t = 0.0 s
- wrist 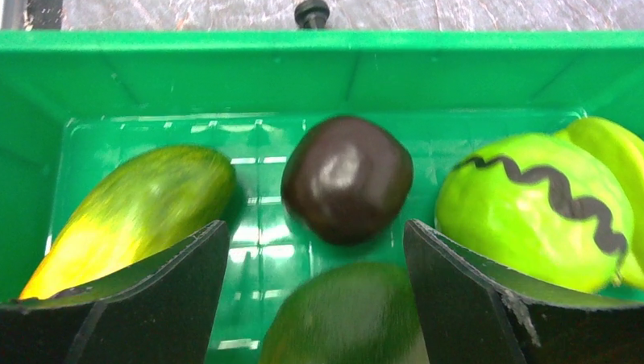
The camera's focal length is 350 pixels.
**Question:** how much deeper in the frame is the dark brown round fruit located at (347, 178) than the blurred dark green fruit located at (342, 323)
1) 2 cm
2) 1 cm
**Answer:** 1

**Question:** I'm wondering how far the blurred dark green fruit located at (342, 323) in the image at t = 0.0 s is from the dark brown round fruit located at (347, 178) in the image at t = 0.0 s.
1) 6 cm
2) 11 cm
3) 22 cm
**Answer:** 1

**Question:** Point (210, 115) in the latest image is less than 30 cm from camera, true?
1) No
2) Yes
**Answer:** 2

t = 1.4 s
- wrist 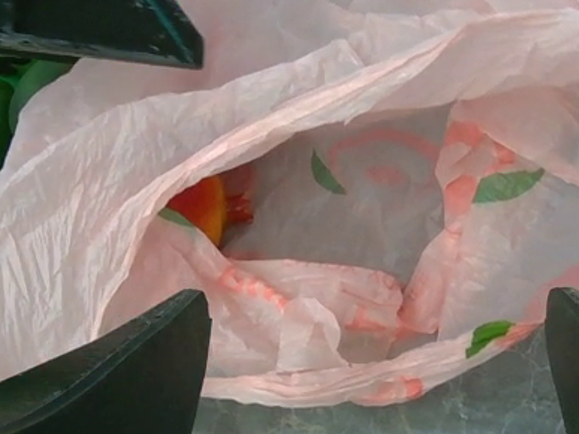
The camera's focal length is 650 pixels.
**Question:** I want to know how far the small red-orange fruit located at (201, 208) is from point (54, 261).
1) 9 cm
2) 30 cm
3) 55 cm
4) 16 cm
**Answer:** 1

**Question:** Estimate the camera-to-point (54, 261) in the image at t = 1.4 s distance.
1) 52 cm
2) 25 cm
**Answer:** 2

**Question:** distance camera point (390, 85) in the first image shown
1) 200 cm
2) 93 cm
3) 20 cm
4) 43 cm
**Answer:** 3

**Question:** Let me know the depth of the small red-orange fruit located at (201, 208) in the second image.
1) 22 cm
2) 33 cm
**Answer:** 2

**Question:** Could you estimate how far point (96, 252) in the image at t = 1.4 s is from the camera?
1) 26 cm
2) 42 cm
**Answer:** 1

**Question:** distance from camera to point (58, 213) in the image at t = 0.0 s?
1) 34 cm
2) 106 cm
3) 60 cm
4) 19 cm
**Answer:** 4

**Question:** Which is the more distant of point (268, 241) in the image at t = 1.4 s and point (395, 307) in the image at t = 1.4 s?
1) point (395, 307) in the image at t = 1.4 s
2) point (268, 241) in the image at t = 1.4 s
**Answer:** 2

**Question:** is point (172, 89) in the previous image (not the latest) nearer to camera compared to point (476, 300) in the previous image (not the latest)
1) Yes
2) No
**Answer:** 2

